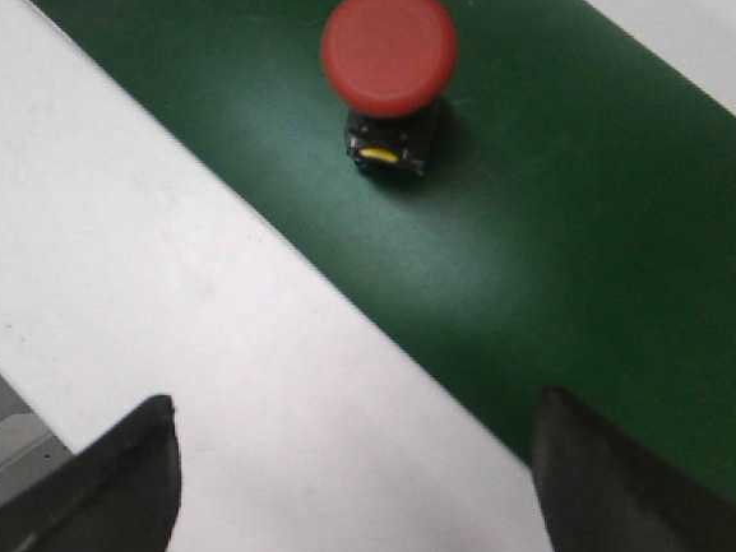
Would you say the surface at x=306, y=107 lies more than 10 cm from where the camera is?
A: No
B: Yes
B

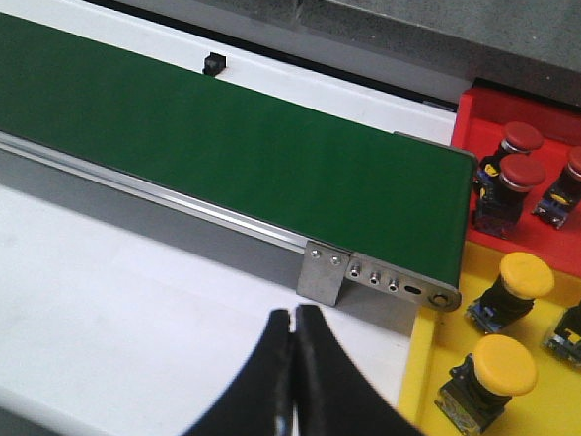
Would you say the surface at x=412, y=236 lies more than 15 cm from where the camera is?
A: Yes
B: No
A

